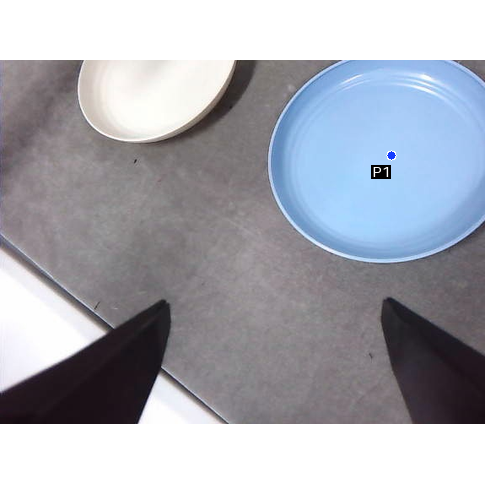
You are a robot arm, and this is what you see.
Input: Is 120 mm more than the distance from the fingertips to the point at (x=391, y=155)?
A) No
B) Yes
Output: A
